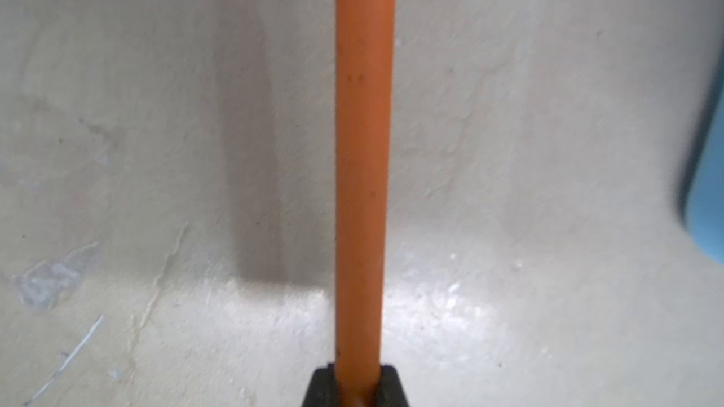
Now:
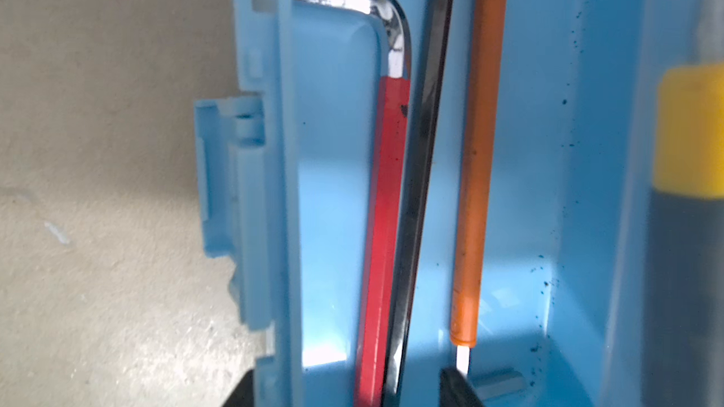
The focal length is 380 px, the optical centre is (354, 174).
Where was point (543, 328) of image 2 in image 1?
out of view
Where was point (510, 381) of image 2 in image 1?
out of view
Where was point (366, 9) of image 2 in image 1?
out of view
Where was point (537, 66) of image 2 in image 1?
out of view
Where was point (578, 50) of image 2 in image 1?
out of view
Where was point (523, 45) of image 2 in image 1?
out of view
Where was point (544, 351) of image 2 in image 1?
out of view
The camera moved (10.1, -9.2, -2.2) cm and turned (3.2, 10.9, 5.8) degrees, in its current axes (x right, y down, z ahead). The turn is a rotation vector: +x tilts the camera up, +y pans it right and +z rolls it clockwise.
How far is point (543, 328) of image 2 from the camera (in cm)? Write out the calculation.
Same point in image 1: out of view, so can't triangulate
Depth by eye ~ 17.9 cm
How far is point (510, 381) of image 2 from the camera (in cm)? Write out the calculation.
Same point in image 1: out of view, so can't triangulate
Depth by eye ~ 17.7 cm
